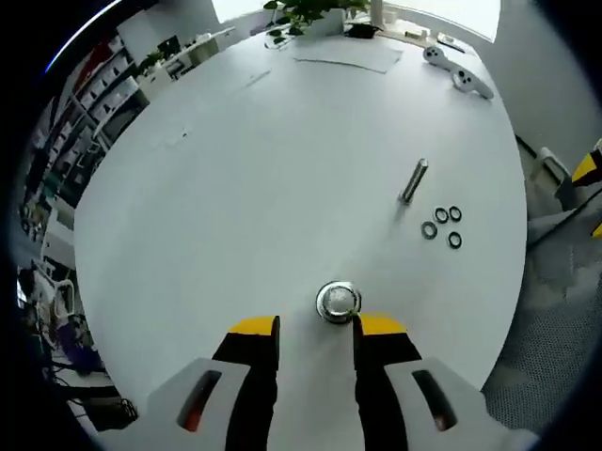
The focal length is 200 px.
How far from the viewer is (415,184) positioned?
161 mm

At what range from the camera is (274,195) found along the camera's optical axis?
0.215m

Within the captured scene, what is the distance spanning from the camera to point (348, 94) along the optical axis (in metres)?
0.278

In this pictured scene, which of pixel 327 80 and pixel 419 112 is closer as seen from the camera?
pixel 419 112

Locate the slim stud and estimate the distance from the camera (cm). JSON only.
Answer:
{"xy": [414, 180], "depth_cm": 15.7}

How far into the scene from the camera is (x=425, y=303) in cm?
15.4

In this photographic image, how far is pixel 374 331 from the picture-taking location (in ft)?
0.266

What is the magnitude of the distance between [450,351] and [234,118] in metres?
0.440

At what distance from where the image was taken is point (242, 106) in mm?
303

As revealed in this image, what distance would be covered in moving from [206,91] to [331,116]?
38.8cm

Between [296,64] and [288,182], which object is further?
[296,64]

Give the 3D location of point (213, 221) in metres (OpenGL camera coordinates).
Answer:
(-0.116, 0.009, -0.213)

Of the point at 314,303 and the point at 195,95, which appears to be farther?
the point at 195,95

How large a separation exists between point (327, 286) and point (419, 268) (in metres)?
0.088

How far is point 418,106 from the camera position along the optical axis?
255 mm

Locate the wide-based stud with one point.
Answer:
(338, 302)

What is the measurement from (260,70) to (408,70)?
0.364 meters

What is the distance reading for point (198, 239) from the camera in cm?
20.7

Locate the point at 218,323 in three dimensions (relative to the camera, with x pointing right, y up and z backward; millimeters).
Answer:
(-95, -96, -168)
